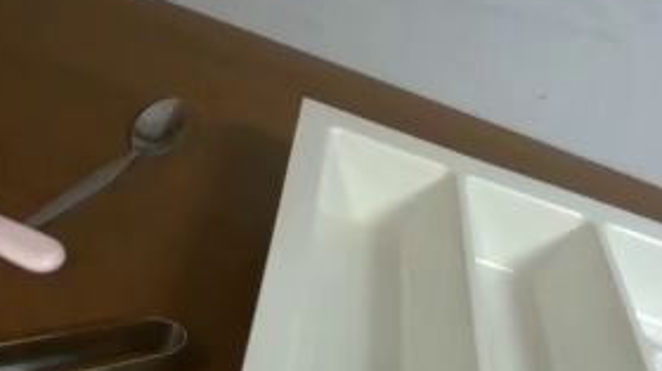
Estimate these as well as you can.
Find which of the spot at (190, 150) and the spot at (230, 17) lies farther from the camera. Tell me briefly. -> The more distant is the spot at (230, 17).
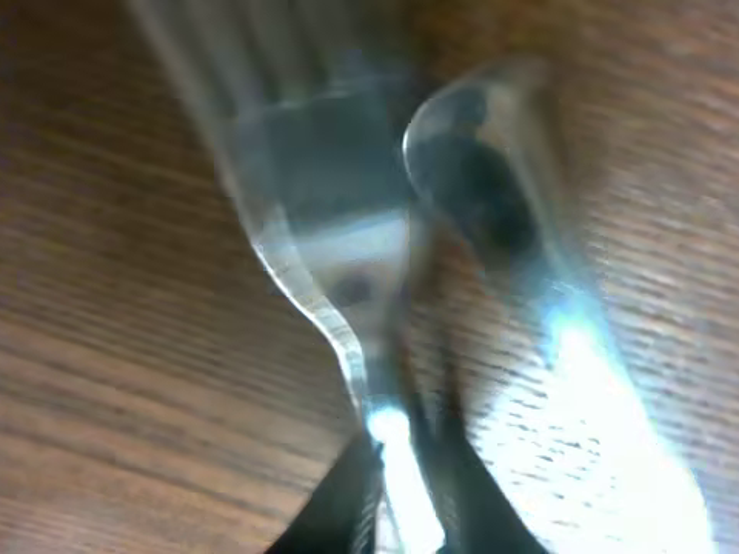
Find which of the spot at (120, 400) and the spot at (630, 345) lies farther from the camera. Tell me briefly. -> The more distant is the spot at (120, 400).
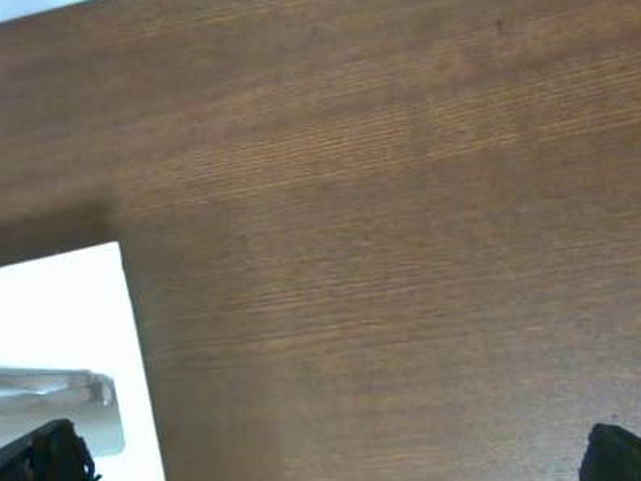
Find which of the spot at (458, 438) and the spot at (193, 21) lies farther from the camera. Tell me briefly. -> The more distant is the spot at (193, 21).
